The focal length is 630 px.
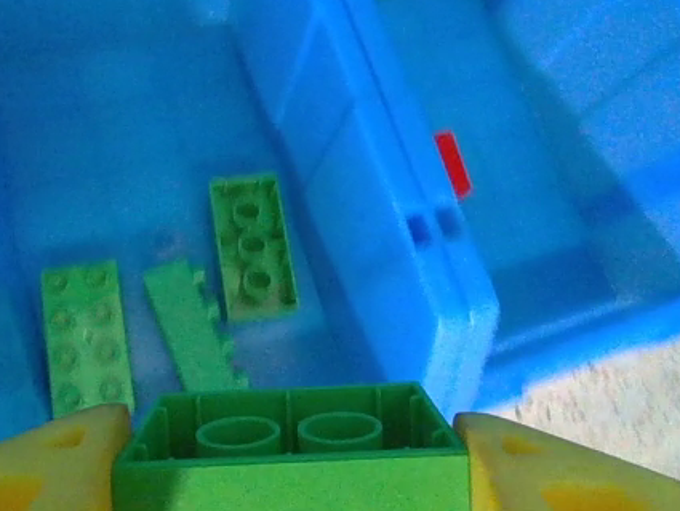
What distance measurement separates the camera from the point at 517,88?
0.357 metres

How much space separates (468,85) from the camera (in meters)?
0.349

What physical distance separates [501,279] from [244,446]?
0.259 m

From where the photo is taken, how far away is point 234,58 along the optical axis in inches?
12.57

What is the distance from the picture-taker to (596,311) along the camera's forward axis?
1.088 feet

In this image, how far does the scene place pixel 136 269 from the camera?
0.280 m

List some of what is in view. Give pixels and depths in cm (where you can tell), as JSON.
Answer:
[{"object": "blue tray", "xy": [317, 108], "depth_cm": 24.0}, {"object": "green lego", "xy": [293, 492], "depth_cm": 7.7}, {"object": "red lego", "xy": [453, 164]}]

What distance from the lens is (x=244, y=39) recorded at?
1.007 feet

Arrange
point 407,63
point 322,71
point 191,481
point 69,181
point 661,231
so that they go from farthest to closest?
point 407,63 > point 661,231 > point 69,181 > point 322,71 > point 191,481

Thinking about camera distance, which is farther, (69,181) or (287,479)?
(69,181)

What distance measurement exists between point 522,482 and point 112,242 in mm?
245

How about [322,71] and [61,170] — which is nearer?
[322,71]

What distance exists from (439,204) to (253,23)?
5.53 inches

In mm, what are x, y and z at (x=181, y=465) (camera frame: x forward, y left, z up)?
(76, 19, -26)

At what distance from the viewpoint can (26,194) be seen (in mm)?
275

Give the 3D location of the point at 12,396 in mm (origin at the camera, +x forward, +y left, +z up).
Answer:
(194, 106, -46)

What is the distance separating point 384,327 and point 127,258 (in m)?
0.126

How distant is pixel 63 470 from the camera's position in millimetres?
71
